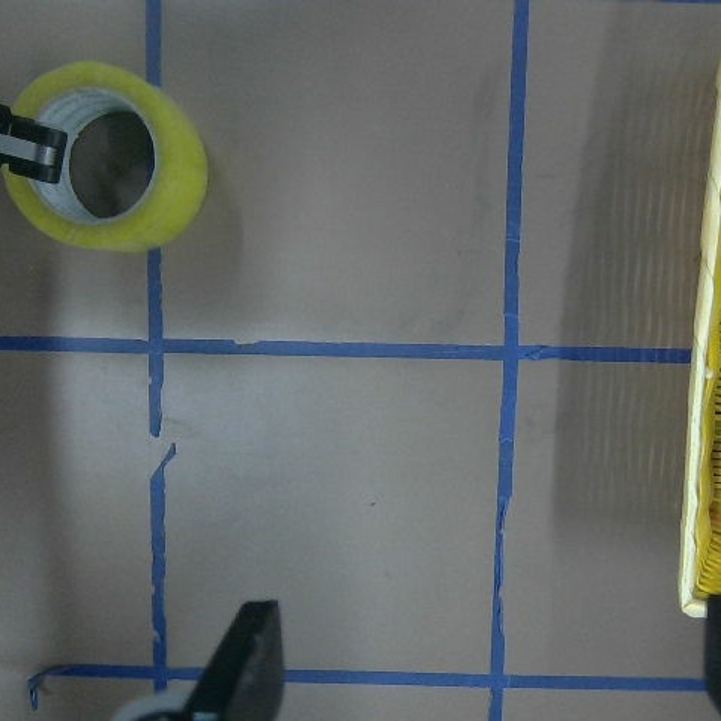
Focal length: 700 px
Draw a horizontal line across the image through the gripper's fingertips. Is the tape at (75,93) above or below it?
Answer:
above
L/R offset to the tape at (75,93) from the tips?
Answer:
left: 23.3 cm
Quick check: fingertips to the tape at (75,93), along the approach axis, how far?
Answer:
27.8 cm
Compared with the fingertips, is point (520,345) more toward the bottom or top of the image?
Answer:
top
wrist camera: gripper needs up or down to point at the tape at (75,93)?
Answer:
up
